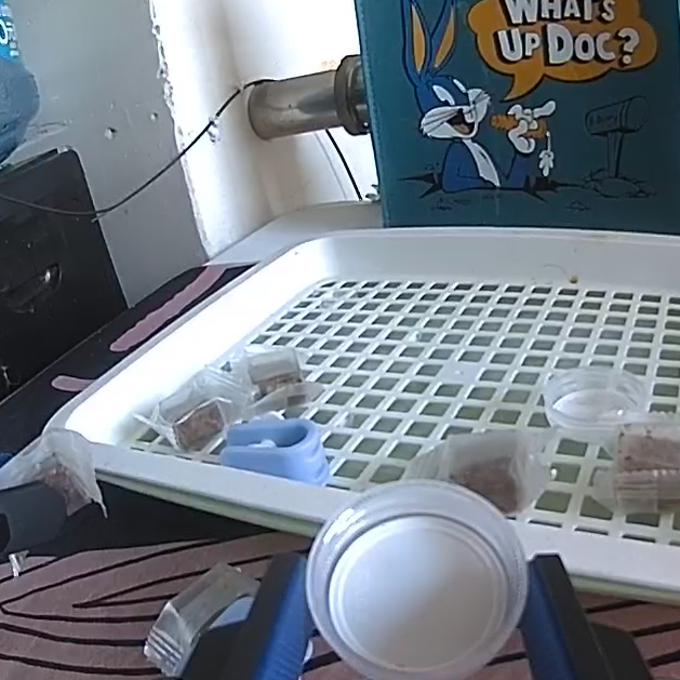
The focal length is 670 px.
Q1. Tell me: right or left, which way does the teal felt tote bag at [523, 48] have to move to be centred across the width of the photo?
A1. left

Q2. From the camera's point of view, does the round white plastic lid need to move closer or farther to get to the teal felt tote bag at [523, 48]?
A2. farther

Q3. The teal felt tote bag at [523, 48] is the destination. Which way should the round white plastic lid be pushed: left or right?
A3. right

Q4. With the round white plastic lid as the fixed target, is the teal felt tote bag at [523, 48] moved down or up in the image?
A4. down

Q5. Is the round white plastic lid too wide to grasp if the fingers open to 3 inches? Return a boolean.
A5. False

